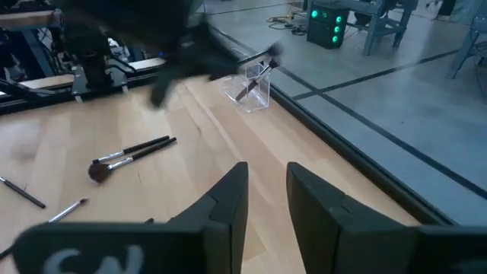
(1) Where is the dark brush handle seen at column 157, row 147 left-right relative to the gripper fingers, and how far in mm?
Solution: left by 166 mm
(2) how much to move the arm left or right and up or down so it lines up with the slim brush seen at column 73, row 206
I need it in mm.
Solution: left by 251 mm, down by 158 mm
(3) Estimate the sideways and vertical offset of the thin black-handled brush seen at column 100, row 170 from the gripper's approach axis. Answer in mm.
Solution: left by 240 mm, down by 134 mm
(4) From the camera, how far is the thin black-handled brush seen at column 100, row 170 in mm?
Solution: around 394 mm
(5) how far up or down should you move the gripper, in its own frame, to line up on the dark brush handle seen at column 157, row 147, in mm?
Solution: down by 118 mm
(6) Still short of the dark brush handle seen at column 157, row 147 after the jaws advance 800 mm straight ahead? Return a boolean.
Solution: false
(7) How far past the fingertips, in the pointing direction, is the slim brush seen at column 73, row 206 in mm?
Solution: around 192 mm
